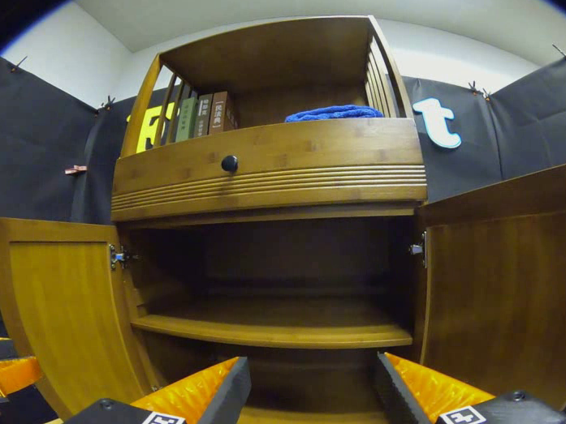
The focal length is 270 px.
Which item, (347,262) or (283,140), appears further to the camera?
(347,262)

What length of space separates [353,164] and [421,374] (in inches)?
12.03

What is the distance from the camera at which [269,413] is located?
46.9cm

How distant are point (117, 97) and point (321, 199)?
133.7cm

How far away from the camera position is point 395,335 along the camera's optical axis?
13.48 inches

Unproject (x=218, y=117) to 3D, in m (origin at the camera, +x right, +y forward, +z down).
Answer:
(-0.178, 0.657, -0.297)

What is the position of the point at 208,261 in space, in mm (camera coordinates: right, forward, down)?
(-236, 776, 170)

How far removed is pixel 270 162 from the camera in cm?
37.2

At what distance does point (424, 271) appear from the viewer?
30.6cm

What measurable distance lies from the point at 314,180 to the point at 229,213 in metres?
0.136

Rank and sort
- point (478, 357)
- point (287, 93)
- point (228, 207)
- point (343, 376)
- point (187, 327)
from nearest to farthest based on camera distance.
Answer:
point (478, 357)
point (228, 207)
point (187, 327)
point (343, 376)
point (287, 93)

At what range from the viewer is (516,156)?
28.50 inches

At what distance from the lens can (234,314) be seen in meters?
0.522

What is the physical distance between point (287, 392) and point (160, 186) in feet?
2.234

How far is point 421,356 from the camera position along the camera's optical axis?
277 mm

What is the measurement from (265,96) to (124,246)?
679mm

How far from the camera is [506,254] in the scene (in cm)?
14.7

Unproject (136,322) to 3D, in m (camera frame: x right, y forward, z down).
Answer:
(-0.310, 0.428, 0.242)

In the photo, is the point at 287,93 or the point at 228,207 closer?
the point at 228,207

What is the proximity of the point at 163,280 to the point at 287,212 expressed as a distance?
1.342ft

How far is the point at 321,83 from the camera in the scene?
0.763 metres

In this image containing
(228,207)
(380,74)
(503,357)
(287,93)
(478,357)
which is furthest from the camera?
(287,93)

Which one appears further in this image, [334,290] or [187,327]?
[334,290]
